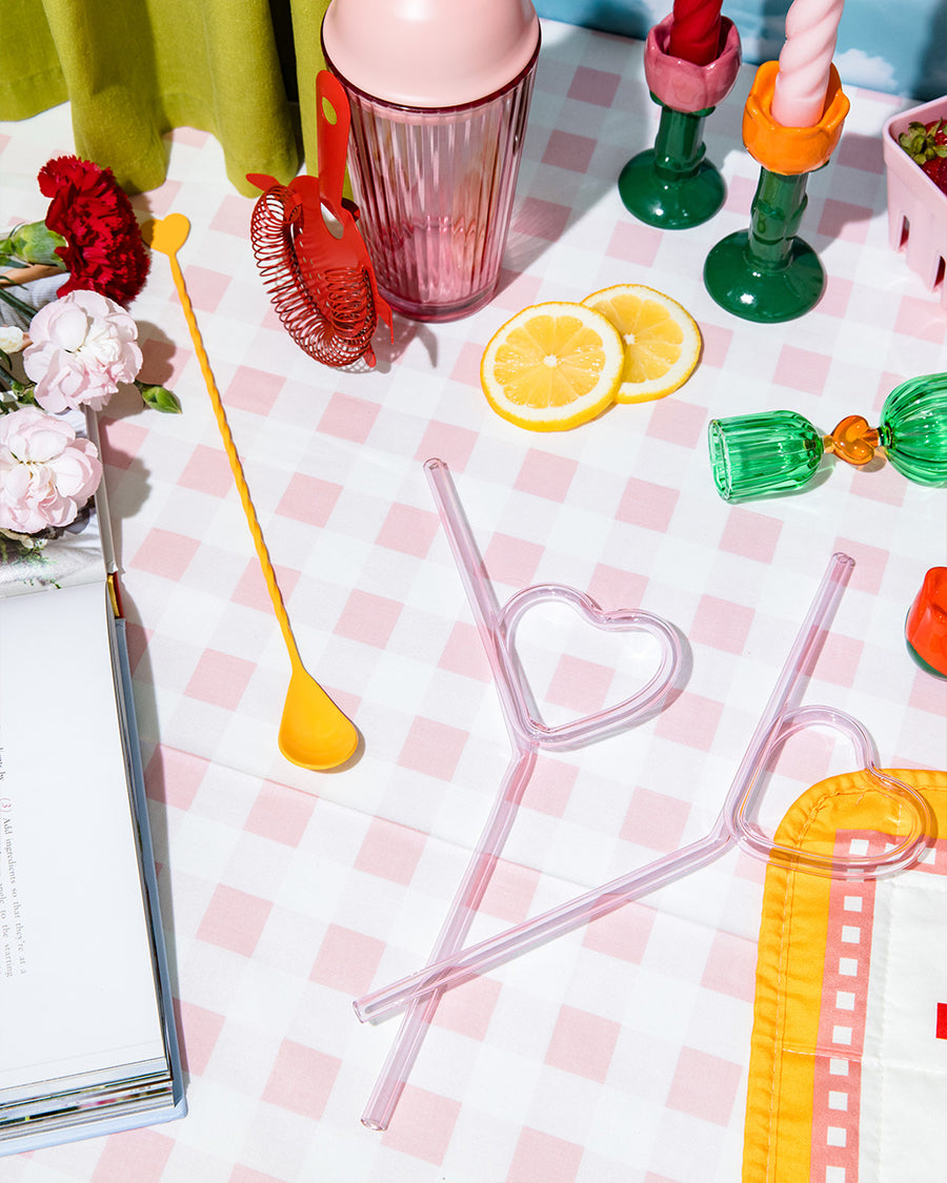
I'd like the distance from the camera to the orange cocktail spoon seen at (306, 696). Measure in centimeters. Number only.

65.1

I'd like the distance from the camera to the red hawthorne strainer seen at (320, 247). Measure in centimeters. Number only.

68.6

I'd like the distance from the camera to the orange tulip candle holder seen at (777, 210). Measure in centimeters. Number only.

68.5

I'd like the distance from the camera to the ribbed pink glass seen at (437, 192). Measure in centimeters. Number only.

67.1

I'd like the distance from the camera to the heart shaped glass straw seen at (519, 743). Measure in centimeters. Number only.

64.6

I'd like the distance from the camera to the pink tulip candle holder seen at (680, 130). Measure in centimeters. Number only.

71.1

